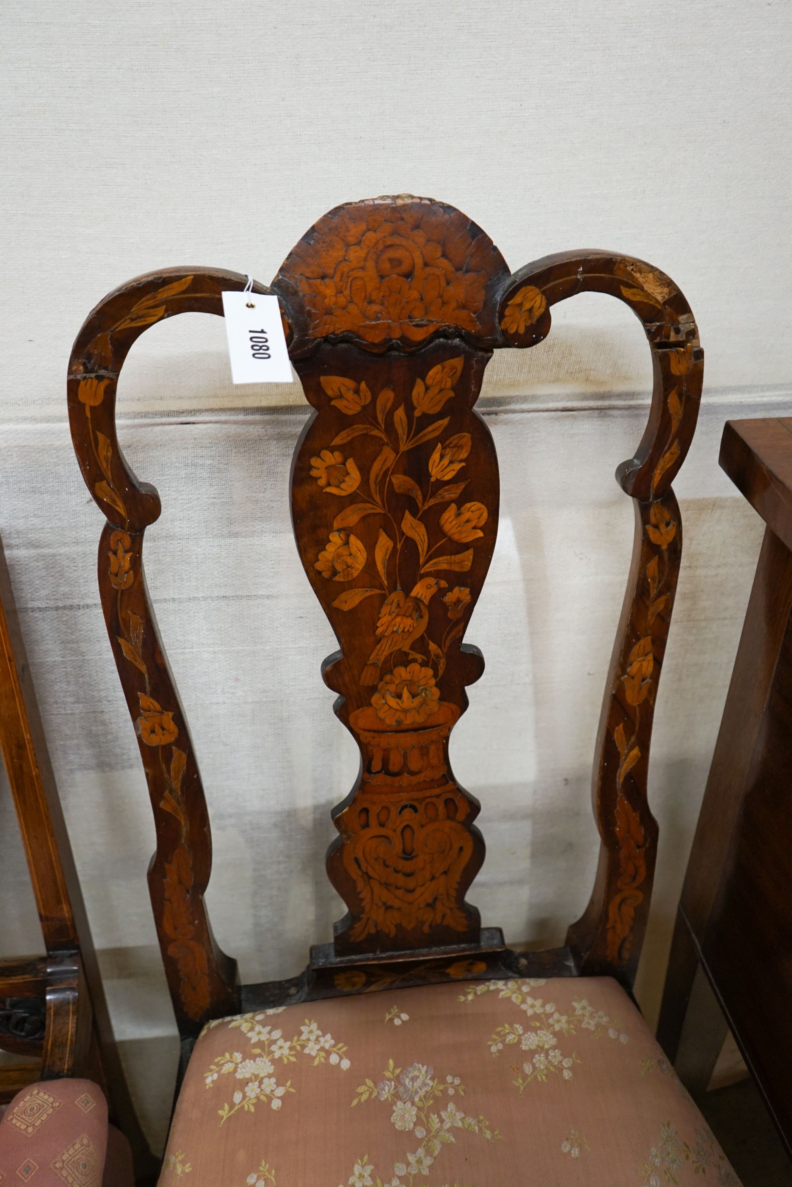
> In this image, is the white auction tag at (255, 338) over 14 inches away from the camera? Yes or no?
Yes
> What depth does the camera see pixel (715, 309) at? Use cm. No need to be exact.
Pixel (715, 309) lies at roughly 103 centimeters from the camera.
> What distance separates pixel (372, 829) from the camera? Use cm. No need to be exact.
Pixel (372, 829) has a depth from the camera of 105 centimeters.
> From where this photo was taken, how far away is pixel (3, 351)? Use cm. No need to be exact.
From where the picture was taken, pixel (3, 351) is about 97 centimeters away.
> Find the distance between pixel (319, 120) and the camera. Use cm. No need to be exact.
The range from the camera to pixel (319, 120) is 93 centimeters.
